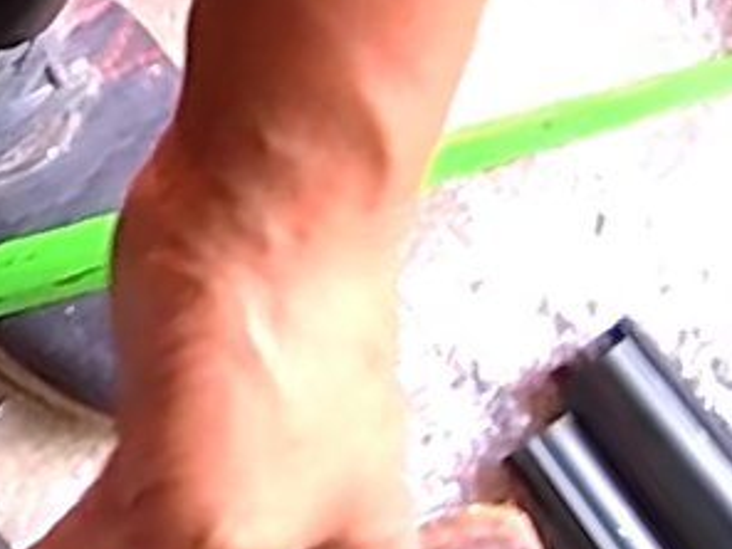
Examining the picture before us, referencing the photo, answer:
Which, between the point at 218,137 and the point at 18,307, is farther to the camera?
the point at 18,307

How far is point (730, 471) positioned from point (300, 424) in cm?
23.9

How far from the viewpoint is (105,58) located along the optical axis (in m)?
0.456

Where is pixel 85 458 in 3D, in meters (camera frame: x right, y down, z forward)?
(-0.094, 0.062, 0.466)

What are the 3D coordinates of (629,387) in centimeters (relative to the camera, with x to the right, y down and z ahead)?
(8.6, 3.7, 47.5)

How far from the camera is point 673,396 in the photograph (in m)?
0.471

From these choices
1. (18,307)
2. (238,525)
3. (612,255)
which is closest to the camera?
(238,525)

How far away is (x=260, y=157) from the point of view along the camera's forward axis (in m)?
0.273

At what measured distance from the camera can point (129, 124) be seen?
450 mm

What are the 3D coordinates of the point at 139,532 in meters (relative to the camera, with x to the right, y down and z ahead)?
(-0.044, 0.050, 0.271)

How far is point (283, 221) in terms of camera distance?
0.891 feet

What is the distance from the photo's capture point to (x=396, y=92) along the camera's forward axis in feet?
0.880

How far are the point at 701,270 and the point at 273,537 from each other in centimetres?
28.4

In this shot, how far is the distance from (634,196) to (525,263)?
47mm

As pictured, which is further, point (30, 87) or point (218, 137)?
point (30, 87)

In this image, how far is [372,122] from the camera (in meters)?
0.267

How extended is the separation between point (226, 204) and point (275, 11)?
0.038 meters

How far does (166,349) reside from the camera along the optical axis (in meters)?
0.272

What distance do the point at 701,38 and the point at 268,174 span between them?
31.4cm

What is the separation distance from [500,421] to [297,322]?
9.13 inches

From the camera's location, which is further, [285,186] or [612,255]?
[612,255]

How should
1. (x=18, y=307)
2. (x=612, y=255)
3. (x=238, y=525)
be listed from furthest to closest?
1. (x=612, y=255)
2. (x=18, y=307)
3. (x=238, y=525)

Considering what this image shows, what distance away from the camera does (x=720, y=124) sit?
1.745 ft
